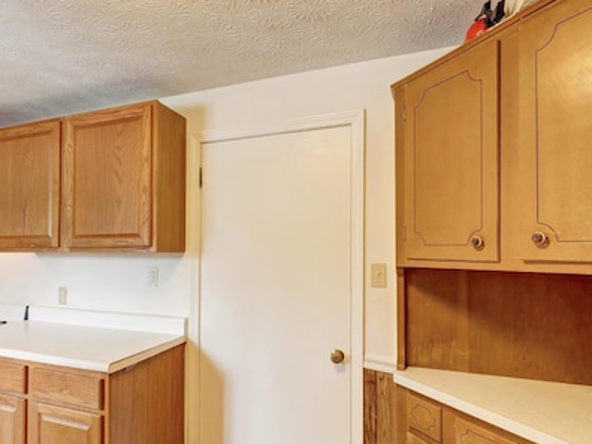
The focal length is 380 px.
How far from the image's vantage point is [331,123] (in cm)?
198

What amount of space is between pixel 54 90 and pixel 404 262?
208 cm

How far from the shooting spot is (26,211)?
2007 millimetres

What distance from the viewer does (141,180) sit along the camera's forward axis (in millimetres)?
1842

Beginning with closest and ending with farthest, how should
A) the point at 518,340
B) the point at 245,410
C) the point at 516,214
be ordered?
the point at 516,214 < the point at 518,340 < the point at 245,410

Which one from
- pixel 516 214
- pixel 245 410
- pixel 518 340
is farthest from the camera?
pixel 245 410

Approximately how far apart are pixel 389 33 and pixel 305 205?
0.82 metres

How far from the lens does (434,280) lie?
1.79 meters

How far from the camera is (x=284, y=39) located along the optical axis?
1.74 metres

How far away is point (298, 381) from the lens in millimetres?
1928

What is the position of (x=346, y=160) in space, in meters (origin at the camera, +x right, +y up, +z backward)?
(0.22, 0.29, -1.96)

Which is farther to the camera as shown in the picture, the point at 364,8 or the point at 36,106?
the point at 36,106

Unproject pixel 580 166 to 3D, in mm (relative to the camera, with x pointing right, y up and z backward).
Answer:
(758, 143, -1197)

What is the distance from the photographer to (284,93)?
6.79 ft

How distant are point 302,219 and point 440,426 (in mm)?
1060

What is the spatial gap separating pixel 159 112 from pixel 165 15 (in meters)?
0.51

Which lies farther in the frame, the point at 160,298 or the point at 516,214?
the point at 160,298

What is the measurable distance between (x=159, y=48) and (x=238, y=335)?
4.84 feet

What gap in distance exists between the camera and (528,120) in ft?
4.35

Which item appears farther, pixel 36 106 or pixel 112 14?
pixel 36 106

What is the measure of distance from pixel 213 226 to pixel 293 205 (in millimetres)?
471

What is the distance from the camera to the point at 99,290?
2.21 metres

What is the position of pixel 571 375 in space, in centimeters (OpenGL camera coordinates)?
(102, -59, -160)
